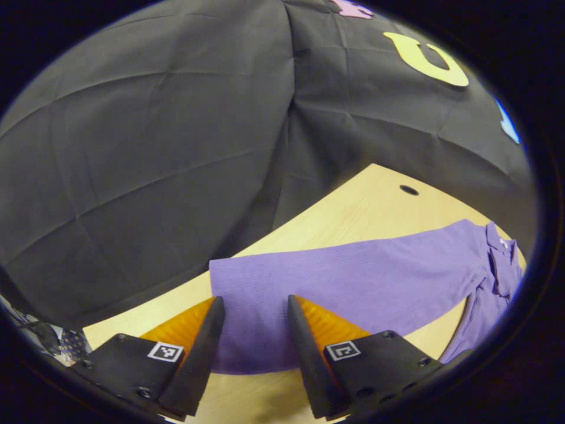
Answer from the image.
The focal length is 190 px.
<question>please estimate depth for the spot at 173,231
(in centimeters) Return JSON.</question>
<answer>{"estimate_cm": 59.8}</answer>
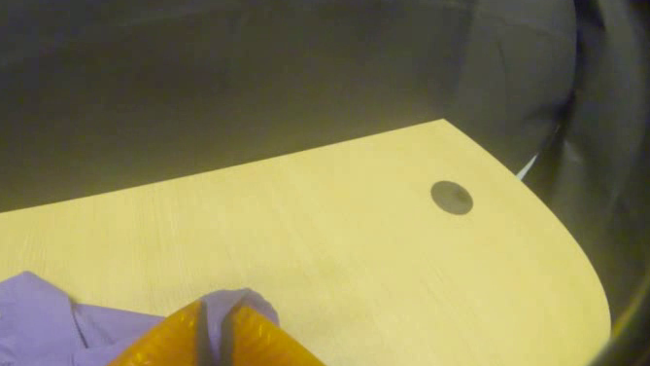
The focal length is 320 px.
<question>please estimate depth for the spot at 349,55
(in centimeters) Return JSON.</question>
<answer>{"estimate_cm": 29.8}</answer>
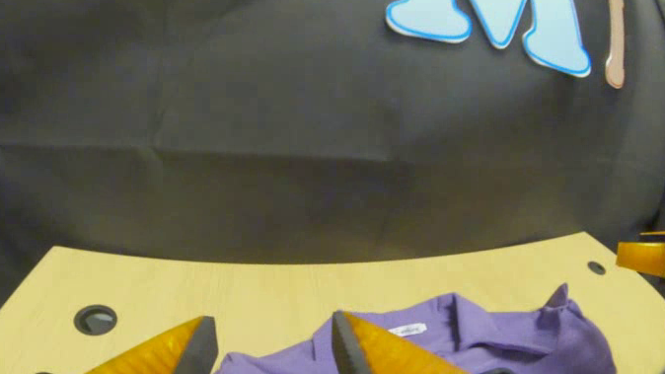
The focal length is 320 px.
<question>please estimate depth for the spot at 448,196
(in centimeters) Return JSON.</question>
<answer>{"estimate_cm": 47.4}</answer>
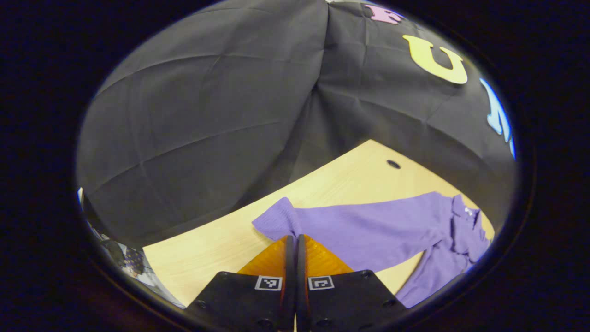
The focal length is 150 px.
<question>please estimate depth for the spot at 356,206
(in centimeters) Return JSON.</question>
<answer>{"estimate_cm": 24.6}</answer>
